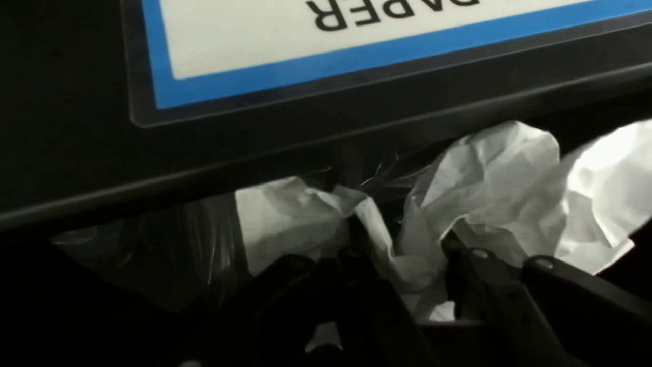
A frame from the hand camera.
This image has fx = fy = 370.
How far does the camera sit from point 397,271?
0.134 m
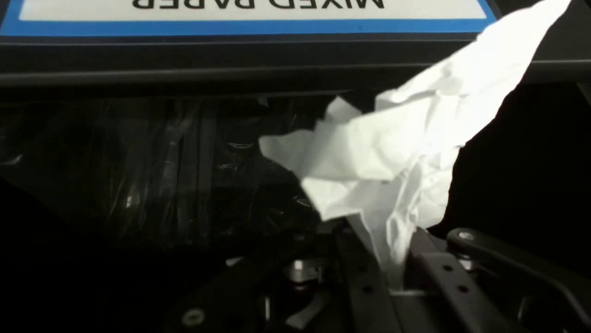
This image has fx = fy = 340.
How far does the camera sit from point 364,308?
0.080 m
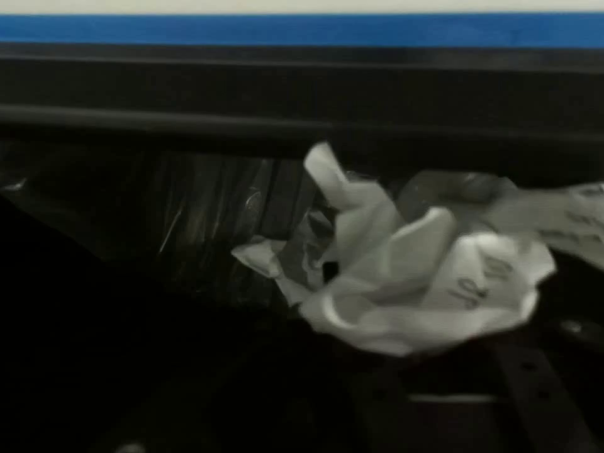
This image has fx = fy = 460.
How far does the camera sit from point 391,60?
0.119 m
